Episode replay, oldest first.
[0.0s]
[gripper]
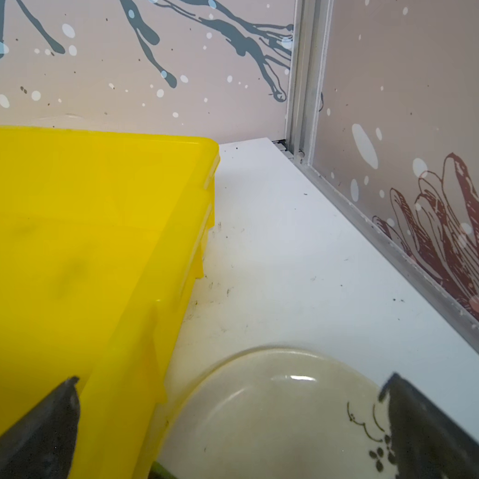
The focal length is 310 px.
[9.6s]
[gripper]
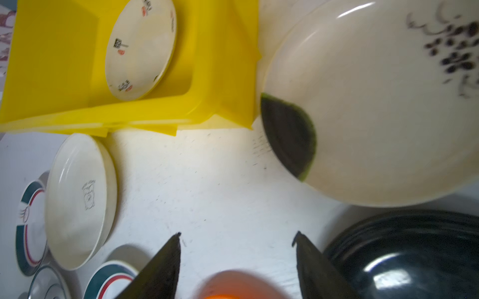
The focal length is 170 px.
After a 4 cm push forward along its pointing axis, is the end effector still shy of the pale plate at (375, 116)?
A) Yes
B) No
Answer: A) Yes
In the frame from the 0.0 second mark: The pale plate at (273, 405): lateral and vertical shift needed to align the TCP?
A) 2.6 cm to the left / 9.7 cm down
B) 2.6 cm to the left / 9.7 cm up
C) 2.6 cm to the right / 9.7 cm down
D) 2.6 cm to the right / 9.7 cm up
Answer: C) 2.6 cm to the right / 9.7 cm down
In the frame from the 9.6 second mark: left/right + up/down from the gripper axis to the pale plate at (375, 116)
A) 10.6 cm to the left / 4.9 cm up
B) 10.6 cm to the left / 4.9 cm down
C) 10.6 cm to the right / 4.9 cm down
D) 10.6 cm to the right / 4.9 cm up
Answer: D) 10.6 cm to the right / 4.9 cm up
